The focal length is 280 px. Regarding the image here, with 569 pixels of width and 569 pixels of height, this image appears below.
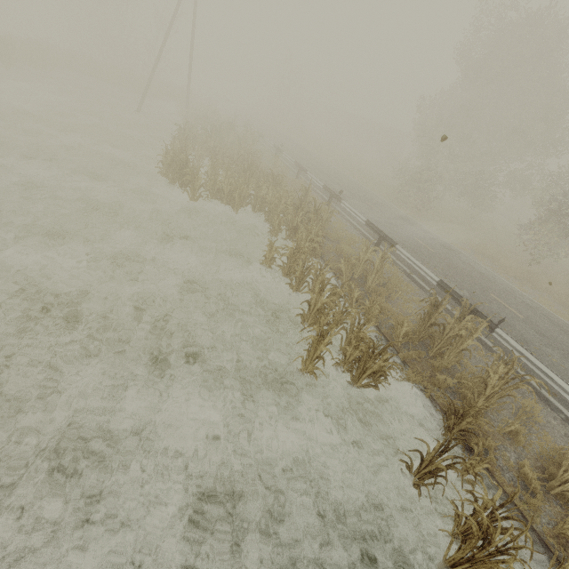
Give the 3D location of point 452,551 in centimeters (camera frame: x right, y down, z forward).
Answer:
(278, 443, 472)

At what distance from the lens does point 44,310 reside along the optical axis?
614cm

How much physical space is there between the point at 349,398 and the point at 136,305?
18.6ft

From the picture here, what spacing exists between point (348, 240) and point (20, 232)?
10.6m

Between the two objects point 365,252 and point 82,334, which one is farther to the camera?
point 365,252

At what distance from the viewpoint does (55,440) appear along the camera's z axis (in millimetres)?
4348

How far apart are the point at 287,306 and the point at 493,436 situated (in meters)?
5.88

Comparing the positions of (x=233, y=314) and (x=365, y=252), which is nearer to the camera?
(x=233, y=314)

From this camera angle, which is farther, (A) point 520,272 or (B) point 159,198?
(A) point 520,272

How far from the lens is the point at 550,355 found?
9.64 metres

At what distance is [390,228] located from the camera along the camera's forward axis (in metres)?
16.3

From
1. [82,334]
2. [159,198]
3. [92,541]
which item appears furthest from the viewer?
[159,198]

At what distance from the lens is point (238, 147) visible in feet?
56.6

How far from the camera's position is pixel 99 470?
4.21 metres

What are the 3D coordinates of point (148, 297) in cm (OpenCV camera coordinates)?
(-353, 34, 741)

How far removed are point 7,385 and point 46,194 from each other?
25.7ft

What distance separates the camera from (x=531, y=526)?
16.8ft

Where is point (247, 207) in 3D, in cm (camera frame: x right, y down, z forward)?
(-187, -390, 1443)

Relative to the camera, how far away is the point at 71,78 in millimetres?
27250

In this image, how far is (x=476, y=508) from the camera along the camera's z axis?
4.23m

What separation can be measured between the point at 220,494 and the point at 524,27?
3339 centimetres

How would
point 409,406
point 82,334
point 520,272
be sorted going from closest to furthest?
point 82,334
point 409,406
point 520,272

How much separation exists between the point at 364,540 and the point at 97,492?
4.08 m
